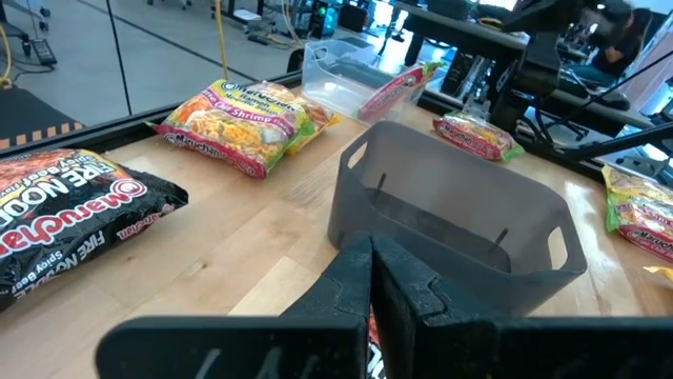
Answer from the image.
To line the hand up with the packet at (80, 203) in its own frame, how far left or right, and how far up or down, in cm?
left 18.1, then down 2.7

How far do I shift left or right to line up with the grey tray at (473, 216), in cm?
right 13.7

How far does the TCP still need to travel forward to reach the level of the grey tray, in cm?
24.7

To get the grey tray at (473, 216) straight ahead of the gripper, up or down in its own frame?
down

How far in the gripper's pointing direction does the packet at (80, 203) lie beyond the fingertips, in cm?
11.0

